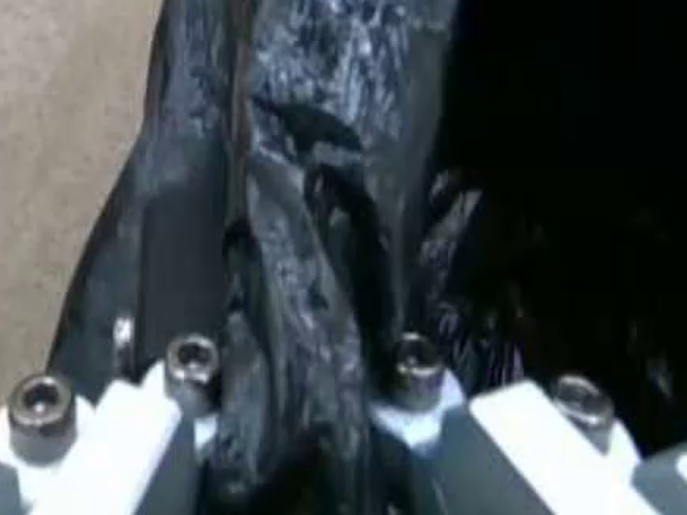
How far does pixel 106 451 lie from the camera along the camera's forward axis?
0.08m

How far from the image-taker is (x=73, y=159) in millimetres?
463

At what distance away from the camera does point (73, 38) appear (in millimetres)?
498

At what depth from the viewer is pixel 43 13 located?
0.50 metres

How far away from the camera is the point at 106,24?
506 millimetres

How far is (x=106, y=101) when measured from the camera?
1.585 feet

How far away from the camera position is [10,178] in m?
0.45

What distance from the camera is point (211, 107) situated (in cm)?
12.8

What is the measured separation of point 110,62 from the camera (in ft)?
1.63

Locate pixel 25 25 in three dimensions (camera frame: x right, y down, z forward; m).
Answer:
(-0.218, -0.120, 0.494)

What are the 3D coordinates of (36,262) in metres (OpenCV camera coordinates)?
(-0.181, 0.003, 0.433)
